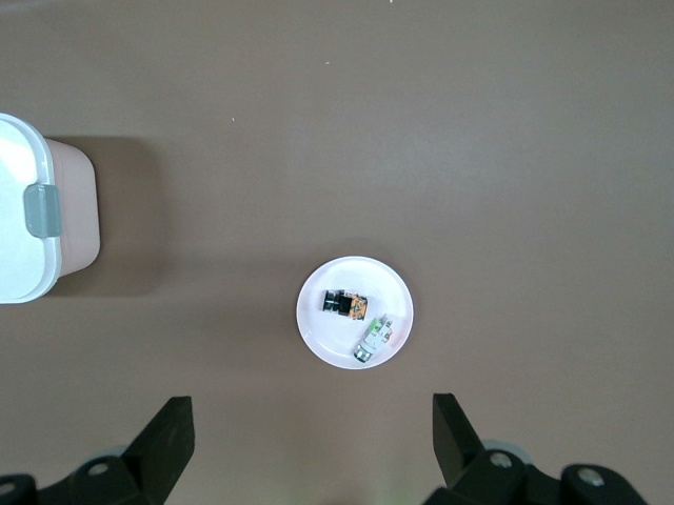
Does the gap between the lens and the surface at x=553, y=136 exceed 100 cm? nope
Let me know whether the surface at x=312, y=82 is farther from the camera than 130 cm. nope
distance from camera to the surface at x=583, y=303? approx. 64.6 cm
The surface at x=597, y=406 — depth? approx. 66.9 cm
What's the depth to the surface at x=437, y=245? approx. 64.3 cm
